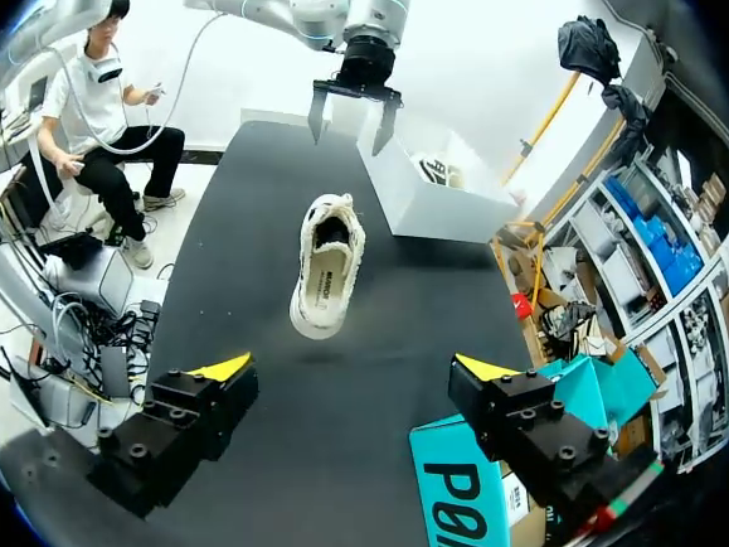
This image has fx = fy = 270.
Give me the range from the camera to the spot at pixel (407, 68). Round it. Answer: Looking through the camera, the spot at pixel (407, 68) is about 117 centimetres away.
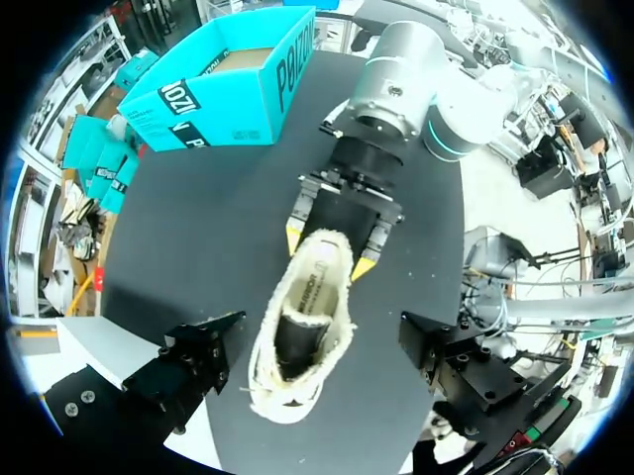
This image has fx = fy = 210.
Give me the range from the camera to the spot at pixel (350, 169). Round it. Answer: Looking through the camera, the spot at pixel (350, 169) is about 20 centimetres away.
